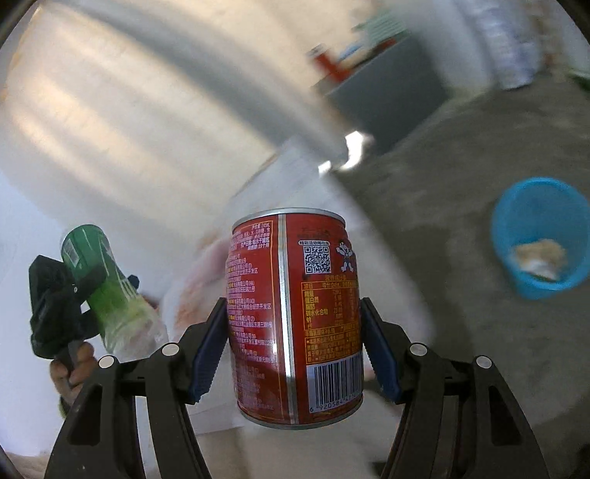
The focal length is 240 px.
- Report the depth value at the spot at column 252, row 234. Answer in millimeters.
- 96 millimeters
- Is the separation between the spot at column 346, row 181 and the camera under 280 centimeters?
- yes
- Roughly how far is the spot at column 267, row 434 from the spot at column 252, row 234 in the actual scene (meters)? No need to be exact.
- 0.29 meters
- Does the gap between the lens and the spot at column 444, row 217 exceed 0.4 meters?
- yes
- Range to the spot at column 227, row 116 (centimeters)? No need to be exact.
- 101 centimeters
